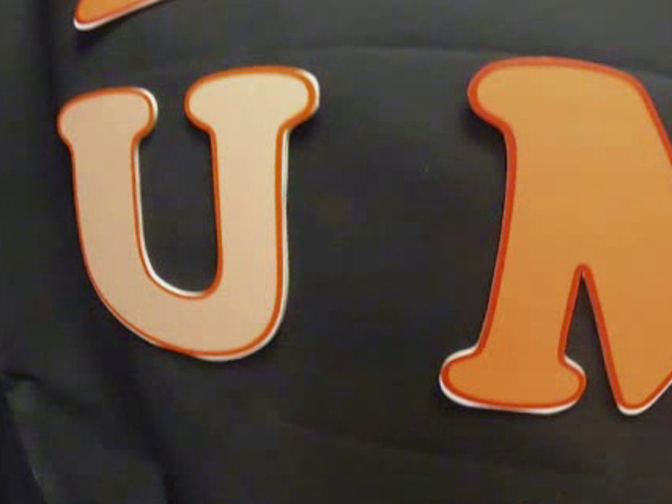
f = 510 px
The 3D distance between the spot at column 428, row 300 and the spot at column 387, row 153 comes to 5.0 in.
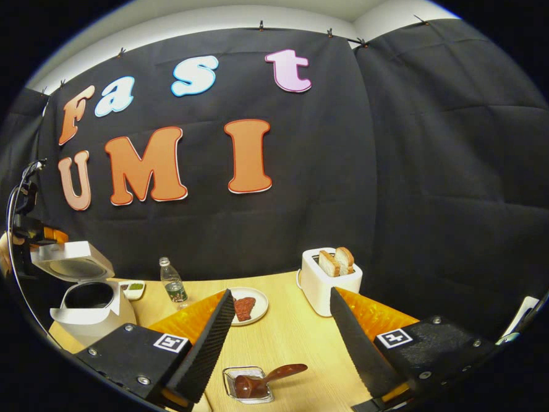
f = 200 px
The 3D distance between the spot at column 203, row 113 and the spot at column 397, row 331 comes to 31.7 in.
